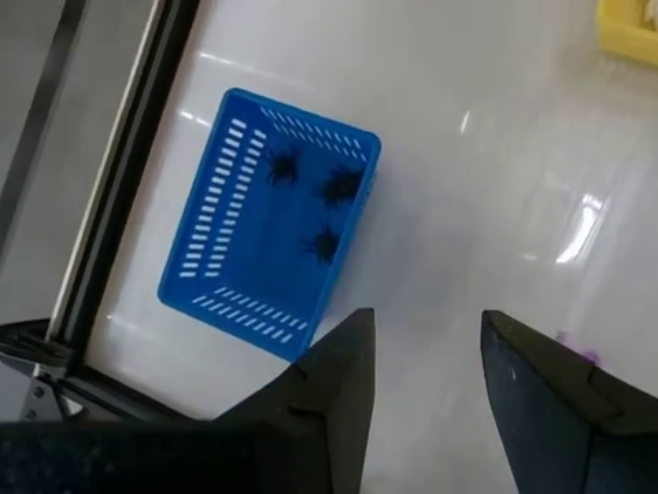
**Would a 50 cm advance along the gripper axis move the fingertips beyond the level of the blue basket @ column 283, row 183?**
yes

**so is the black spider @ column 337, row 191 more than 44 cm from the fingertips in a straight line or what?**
no

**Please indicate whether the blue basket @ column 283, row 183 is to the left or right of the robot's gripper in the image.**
left

